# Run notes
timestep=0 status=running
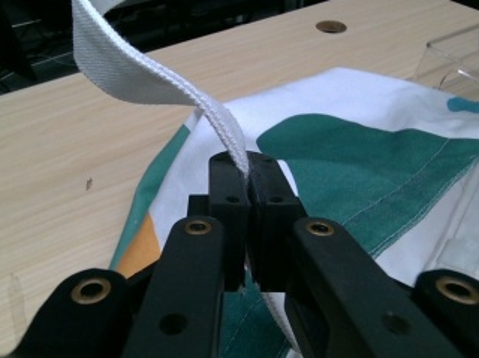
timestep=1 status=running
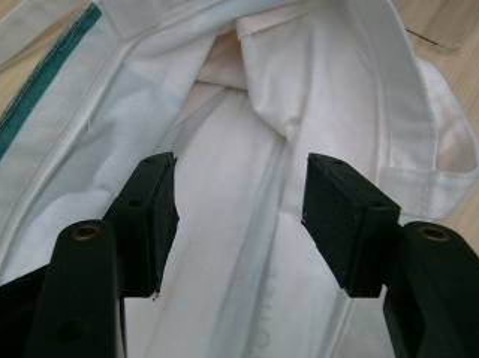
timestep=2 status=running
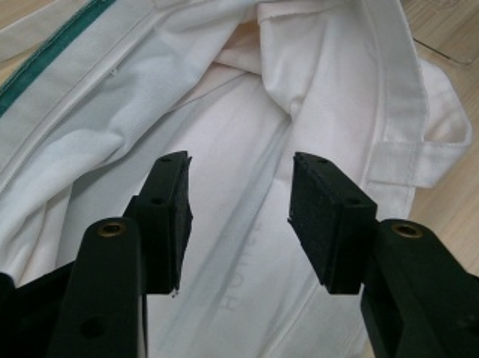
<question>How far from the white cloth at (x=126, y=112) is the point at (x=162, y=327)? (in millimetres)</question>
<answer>About 133 millimeters</answer>
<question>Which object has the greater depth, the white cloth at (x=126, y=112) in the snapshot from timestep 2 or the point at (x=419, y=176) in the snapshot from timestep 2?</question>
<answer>The white cloth at (x=126, y=112) in the snapshot from timestep 2</answer>
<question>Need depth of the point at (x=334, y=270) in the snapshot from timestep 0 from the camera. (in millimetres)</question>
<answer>About 63 millimeters</answer>
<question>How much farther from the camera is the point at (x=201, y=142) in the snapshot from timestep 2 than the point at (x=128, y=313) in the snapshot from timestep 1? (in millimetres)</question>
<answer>44 millimeters</answer>
